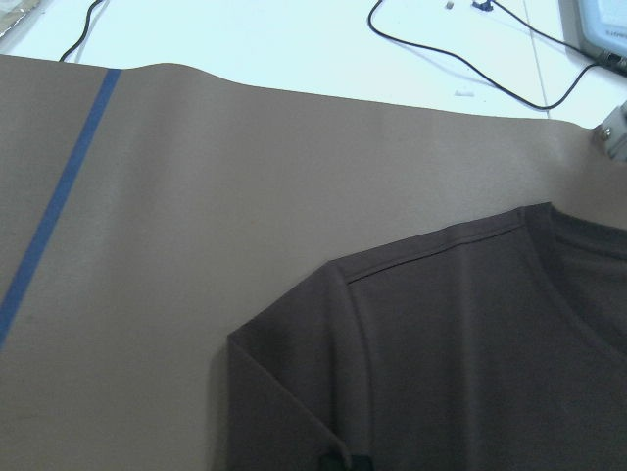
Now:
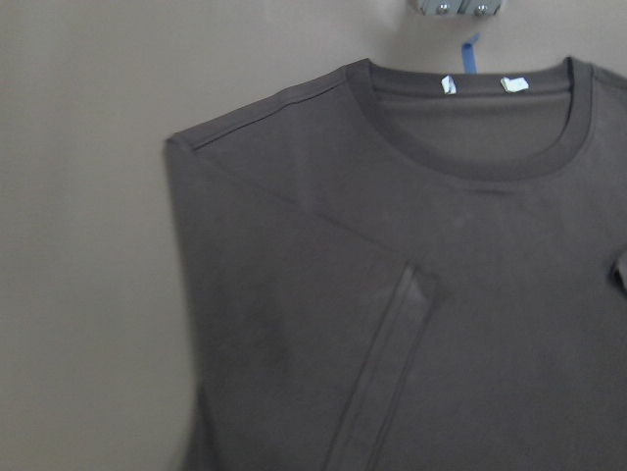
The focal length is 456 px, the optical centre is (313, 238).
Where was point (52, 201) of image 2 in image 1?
[187, 320]
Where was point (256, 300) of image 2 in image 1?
out of view
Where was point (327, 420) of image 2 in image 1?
out of view
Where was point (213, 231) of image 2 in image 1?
[363, 389]
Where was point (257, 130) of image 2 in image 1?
[420, 270]
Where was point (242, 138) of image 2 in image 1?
[403, 277]
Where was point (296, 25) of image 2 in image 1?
[468, 152]
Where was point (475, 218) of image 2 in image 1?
out of view
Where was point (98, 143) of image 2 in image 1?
[245, 258]
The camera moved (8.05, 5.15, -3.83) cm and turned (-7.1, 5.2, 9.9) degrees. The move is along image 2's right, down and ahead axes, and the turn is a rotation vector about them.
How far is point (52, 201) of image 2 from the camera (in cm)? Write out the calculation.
Same point in image 1: (187, 320)
Lens distortion: small
Without the rotation = (187, 320) rotated by (7.1, -5.2, -9.9) degrees = (155, 289)
Shift in x = 155 - 52 = 103 px
Pixels from centre = 155 - 313 = -158 px
Depth = (focal length · move right - pixels from centre · move ahead) / shift = (456 · 8.05 - (-158) · (-3.83)) / 103 = (3670.8 - 605.14) / 103 = 3065.66 / 103 = 29.8 cm
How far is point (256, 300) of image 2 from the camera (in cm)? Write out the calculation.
Same point in image 1: out of view, so can't triangulate
Depth ≈ 28.2 cm
